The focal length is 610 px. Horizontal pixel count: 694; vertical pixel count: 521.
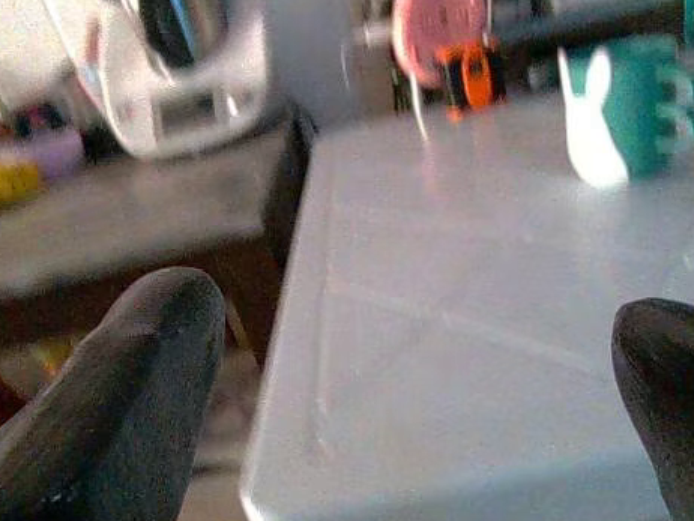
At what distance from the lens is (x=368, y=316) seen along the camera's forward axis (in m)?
0.360

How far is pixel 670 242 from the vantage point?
349 millimetres

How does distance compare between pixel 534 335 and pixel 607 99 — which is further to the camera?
pixel 607 99

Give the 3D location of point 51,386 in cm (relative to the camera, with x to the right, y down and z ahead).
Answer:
(-3.3, 1.4, 7.0)

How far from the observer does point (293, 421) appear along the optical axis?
0.942 feet

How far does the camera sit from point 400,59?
823mm

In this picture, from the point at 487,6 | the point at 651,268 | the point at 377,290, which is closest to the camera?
the point at 651,268

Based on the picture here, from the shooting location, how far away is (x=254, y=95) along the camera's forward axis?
0.946 meters

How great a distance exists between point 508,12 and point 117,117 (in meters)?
0.618

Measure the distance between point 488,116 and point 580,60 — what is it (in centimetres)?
33.4

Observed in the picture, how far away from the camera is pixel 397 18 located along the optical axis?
81.2cm

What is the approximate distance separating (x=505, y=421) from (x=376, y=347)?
93 mm

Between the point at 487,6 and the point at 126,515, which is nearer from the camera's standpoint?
the point at 126,515

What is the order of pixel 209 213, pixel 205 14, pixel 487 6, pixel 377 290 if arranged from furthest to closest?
1. pixel 205 14
2. pixel 487 6
3. pixel 209 213
4. pixel 377 290

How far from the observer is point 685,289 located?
302 millimetres

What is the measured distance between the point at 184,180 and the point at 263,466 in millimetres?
624

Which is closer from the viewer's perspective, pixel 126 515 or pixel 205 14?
pixel 126 515

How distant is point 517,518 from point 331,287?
0.700 ft

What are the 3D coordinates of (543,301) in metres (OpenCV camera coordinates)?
(0.107, 0.022, 0.327)

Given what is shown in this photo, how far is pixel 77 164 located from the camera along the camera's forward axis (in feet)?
3.648

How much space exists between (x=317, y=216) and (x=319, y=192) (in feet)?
0.257

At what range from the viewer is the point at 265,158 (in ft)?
2.721

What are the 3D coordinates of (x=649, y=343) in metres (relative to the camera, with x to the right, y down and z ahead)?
(0.045, 0.012, 0.089)
